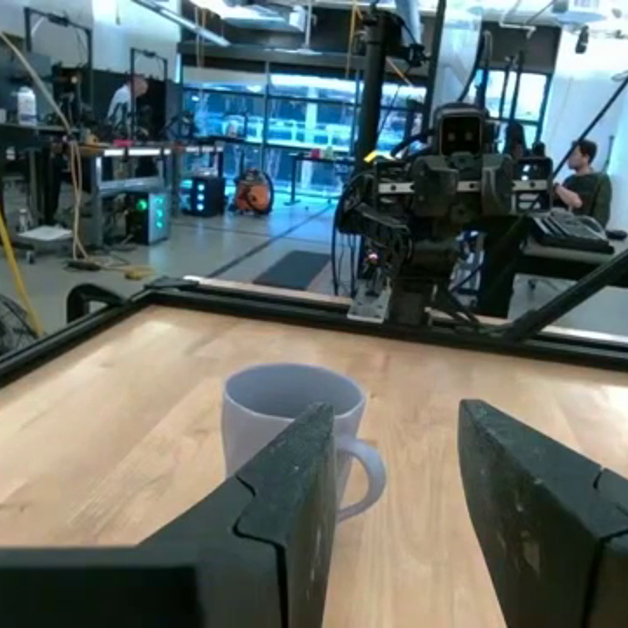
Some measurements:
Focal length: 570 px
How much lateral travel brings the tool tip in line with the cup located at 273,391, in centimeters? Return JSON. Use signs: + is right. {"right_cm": -5.8}
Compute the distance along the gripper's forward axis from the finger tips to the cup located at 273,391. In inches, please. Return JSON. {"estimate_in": 9.8}
